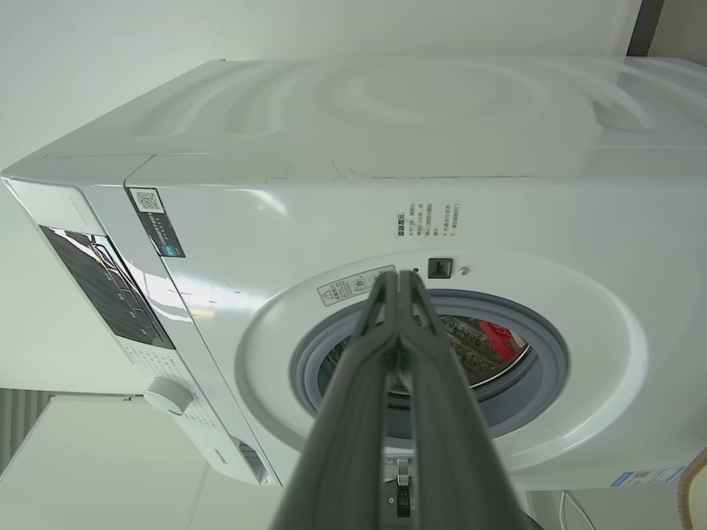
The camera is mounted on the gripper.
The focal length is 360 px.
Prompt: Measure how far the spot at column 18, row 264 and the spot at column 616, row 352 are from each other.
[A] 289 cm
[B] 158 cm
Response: [B]

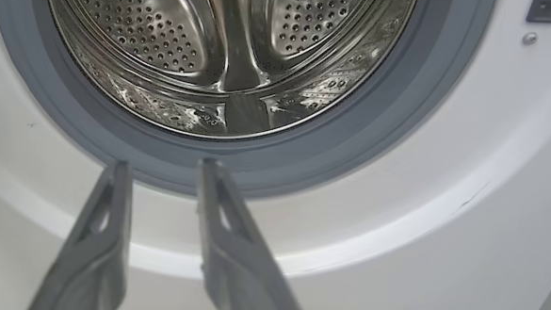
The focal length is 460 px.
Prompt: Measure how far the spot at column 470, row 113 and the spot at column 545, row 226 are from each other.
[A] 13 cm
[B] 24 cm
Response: [A]

